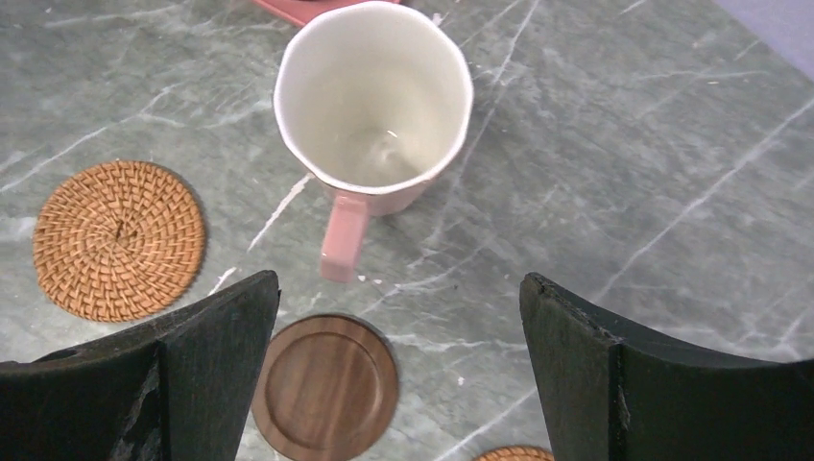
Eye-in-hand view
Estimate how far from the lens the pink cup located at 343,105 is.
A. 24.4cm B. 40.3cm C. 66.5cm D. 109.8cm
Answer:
A
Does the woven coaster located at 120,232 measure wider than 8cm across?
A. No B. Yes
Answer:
B
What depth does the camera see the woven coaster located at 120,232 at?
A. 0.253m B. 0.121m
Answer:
A
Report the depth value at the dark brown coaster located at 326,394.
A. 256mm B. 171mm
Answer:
A
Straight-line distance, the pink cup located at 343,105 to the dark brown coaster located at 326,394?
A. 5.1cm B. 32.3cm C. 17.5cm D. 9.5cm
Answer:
C
